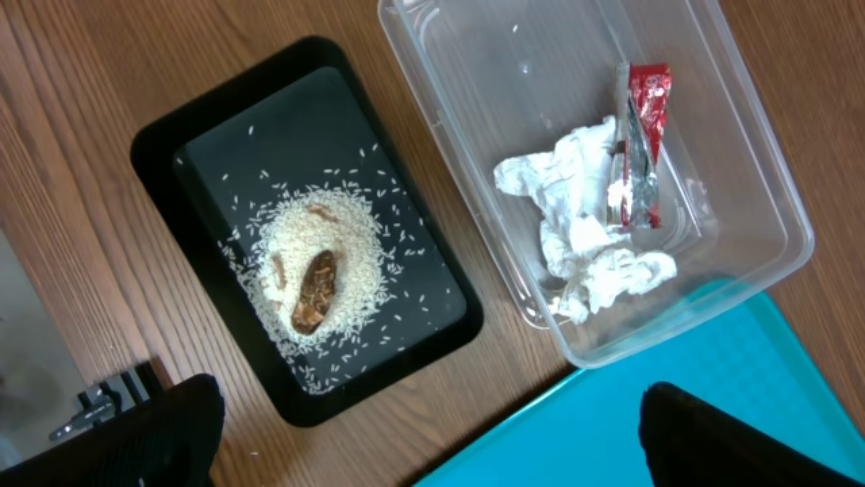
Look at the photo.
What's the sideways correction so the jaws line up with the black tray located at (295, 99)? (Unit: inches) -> 4.6 in left, roughly.
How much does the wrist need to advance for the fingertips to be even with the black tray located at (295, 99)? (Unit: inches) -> The black tray located at (295, 99) is 12.3 in ahead.
